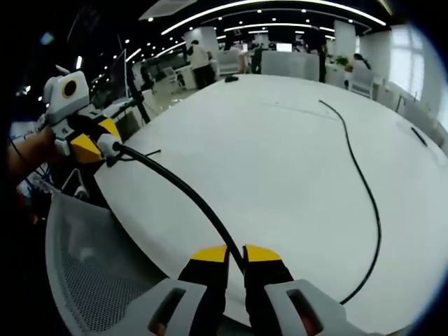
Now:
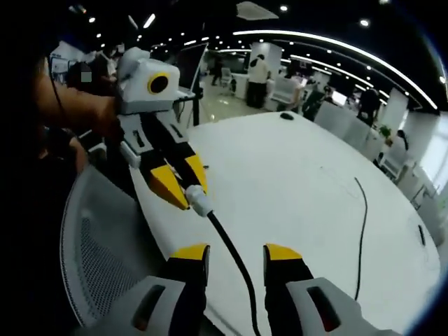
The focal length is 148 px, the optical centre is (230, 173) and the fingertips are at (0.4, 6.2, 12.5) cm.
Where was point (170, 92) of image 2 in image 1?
[81, 90]
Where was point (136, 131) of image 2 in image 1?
[63, 128]
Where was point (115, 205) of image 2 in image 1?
[88, 218]
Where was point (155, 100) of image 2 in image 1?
[73, 101]
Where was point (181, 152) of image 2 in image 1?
[96, 122]
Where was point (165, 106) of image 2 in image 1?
[82, 102]
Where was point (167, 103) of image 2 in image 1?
[83, 100]
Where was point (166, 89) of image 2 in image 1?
[76, 89]
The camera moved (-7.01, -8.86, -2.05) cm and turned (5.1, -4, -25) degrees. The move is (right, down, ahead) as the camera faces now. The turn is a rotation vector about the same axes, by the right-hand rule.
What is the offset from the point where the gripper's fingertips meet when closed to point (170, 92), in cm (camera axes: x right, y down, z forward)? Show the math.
In image 1: (81, 90)
Lens distortion: too large to triangulate
Depth by eye: about 15.0 cm
Right of the camera: about -7.3 cm
Down from the camera: about -9.9 cm
From the fingertips = (right, down, depth) - fingertips = (-7.3, -9.9, 15.0) - (0.4, 6.2, 12.5) = (-7.7, -16.1, 2.5) cm
Between the fingers? no
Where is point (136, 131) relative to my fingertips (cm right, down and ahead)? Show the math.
In image 1: (63, 128)
Lens distortion: too large to triangulate
Depth by eye: about 13.5 cm
Right of the camera: about -10.4 cm
Down from the camera: about -4.7 cm
From the fingertips = (right, down, depth) - fingertips = (-10.4, -4.7, 13.5) - (0.4, 6.2, 12.5) = (-10.8, -10.9, 1.0) cm
Between the fingers? no
